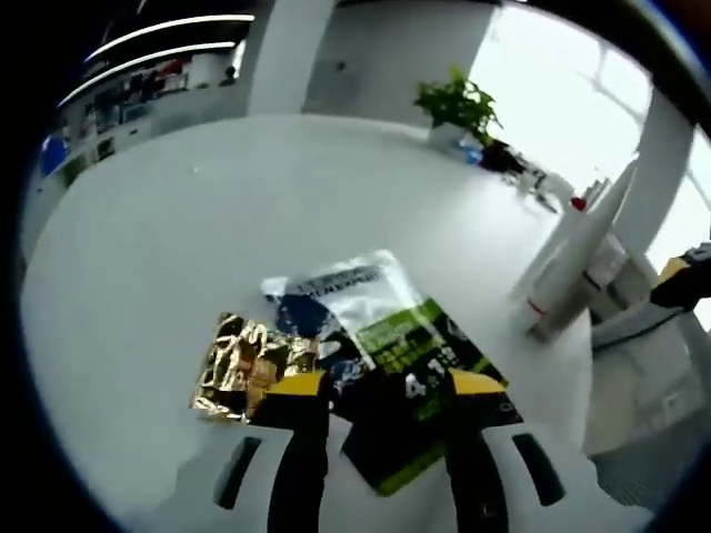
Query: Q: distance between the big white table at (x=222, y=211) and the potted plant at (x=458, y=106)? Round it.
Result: 89 cm.
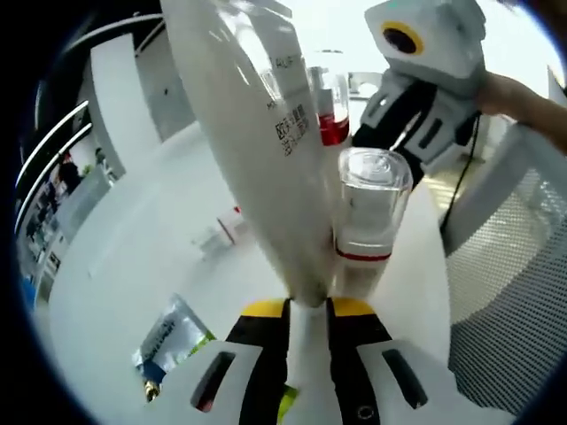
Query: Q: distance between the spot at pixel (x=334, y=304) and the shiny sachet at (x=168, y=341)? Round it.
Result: 17 cm.
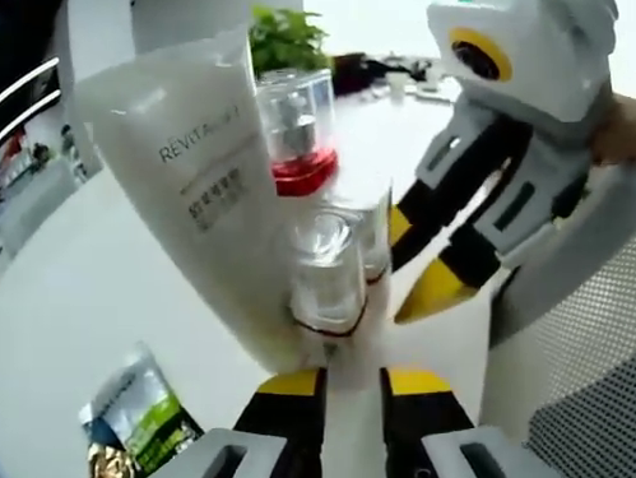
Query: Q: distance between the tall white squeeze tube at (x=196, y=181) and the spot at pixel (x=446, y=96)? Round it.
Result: 97 cm.
